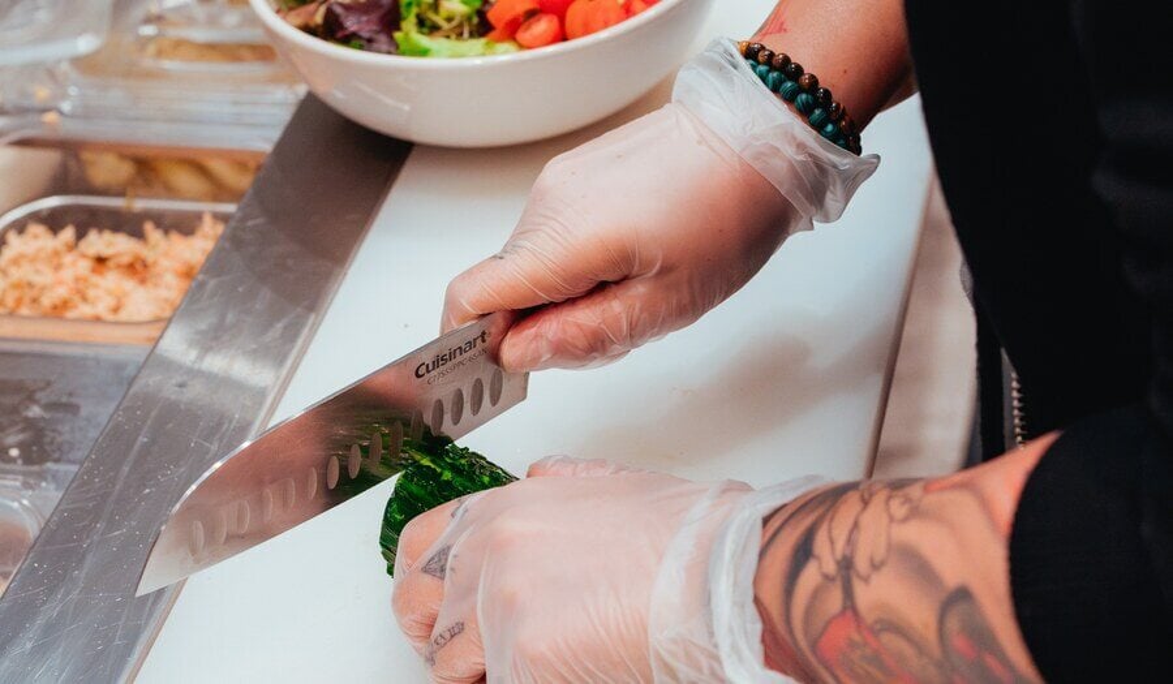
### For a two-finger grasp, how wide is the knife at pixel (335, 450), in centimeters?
3.9 centimeters.

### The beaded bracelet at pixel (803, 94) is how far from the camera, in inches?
30.3 inches.

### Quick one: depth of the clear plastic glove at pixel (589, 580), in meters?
0.652 meters.

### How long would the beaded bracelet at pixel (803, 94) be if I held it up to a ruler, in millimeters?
68 millimeters.

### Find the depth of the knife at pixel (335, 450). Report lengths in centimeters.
71.9 centimeters.

